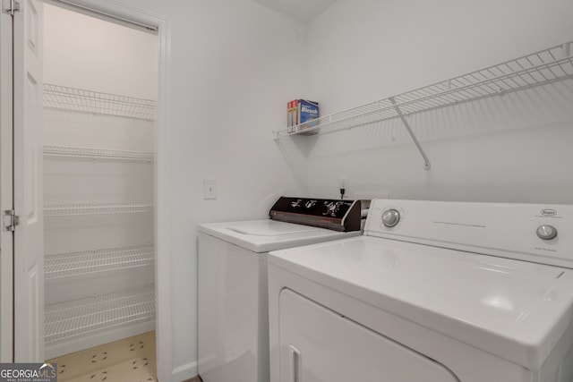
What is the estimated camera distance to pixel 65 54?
81.3 inches

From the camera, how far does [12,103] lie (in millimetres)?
1045

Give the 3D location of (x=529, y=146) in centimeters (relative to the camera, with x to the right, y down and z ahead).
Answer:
(101, -19, 112)

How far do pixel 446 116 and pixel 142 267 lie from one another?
8.14ft

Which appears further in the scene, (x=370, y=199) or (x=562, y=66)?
(x=370, y=199)

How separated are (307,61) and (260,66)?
47 cm

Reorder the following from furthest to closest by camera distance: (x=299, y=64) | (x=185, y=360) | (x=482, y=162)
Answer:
(x=299, y=64) > (x=185, y=360) > (x=482, y=162)

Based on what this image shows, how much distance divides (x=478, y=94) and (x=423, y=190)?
1.68ft

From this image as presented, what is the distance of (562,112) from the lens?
3.43ft

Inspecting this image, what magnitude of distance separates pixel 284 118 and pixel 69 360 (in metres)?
2.32

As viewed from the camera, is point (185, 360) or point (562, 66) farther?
point (185, 360)

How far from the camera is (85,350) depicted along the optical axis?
6.66ft

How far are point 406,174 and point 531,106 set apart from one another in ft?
1.95

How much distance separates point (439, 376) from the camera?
54 centimetres

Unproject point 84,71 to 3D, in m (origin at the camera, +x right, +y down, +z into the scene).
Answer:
(-1.58, -0.94, 2.13)

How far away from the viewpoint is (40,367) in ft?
4.09

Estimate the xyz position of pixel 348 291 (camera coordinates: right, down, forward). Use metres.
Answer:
(0.16, 0.26, 0.71)

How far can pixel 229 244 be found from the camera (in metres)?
1.29

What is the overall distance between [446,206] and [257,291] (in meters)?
0.85

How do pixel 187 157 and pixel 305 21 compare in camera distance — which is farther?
pixel 305 21

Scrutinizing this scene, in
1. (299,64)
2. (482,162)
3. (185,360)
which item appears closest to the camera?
(482,162)

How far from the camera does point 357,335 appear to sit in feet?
2.26

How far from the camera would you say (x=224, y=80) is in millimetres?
1855
